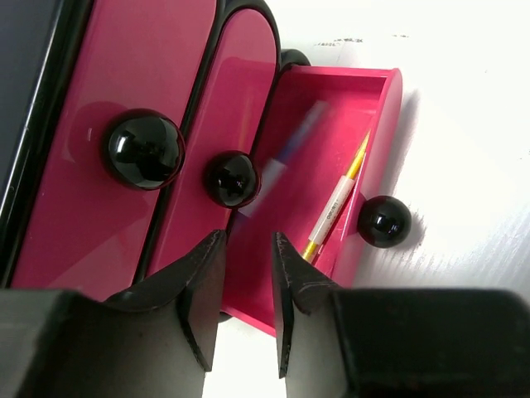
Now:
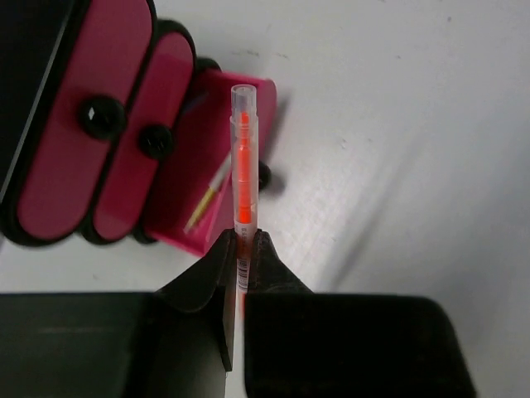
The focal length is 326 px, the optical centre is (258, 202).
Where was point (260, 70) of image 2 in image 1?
[366, 62]
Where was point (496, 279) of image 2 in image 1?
out of view
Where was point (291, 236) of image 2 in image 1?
hidden
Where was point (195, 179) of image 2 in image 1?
[282, 223]
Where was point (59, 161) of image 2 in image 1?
[75, 230]
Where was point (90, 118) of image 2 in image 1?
[119, 154]
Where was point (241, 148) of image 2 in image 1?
moved
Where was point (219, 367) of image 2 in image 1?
on the gripper
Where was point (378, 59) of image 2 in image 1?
out of view
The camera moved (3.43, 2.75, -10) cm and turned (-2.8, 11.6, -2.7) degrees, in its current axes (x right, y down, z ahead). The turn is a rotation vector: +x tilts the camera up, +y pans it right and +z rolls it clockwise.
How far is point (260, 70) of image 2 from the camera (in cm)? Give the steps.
In image 1: (366, 62)
Lens distortion: small
With the camera's turn undone = (366, 62) rotated by (2.8, -11.6, 2.7) degrees = (305, 53)
Disparity in x = 305 - 260 = 45 px
Pixels from centre = 305 - 258 = 47 px
Depth = (focal length * move right - pixels from centre * move ahead) / disparity = (326 * 3.43 - 47 * (-10)) / 45 = (1118.18 - (-470)) / 45 = 1588.18 / 45 = 35.3 cm
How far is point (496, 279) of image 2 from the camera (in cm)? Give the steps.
In image 1: out of view, so can't triangulate
Depth ~ 25.8 cm
